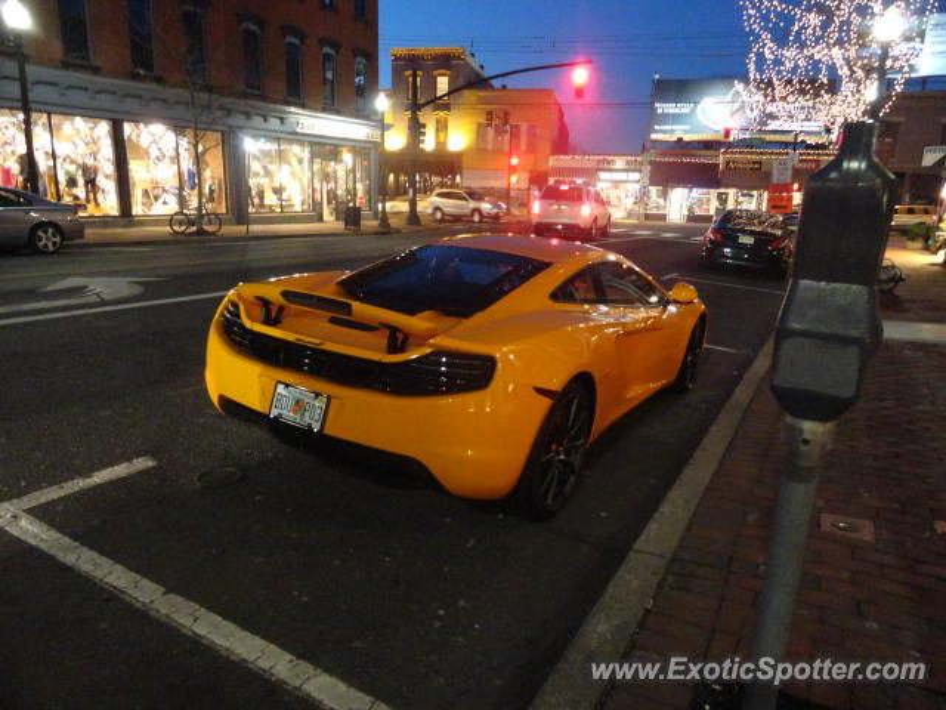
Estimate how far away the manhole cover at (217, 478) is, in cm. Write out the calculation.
Edge pixels: (197, 480), (243, 473)
Actual span ≈ 26.5 cm
Apparent span = √((243 - 197)² + (480 - 473)²) = 47 px
Focal length ≈ 690 px
Depth = focal length · actual span / apparent span = 690 · 26.5 / 47 = 389.0 cm
